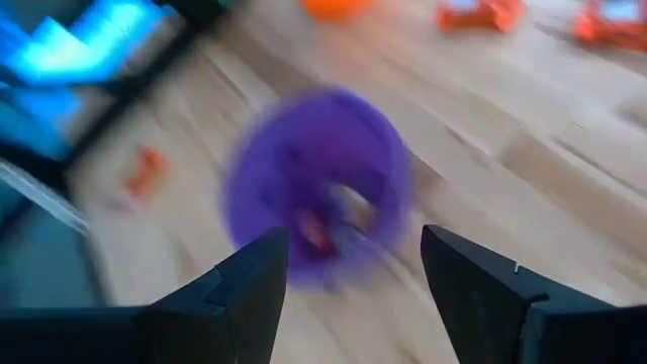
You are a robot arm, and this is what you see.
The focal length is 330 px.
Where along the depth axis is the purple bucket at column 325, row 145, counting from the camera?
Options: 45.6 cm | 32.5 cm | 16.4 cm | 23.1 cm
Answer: 32.5 cm
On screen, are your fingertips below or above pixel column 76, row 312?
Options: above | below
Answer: above
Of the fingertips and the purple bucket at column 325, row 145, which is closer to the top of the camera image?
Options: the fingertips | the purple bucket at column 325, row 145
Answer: the purple bucket at column 325, row 145
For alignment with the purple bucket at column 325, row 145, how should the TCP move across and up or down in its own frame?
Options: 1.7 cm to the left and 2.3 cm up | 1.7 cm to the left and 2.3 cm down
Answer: 1.7 cm to the left and 2.3 cm down
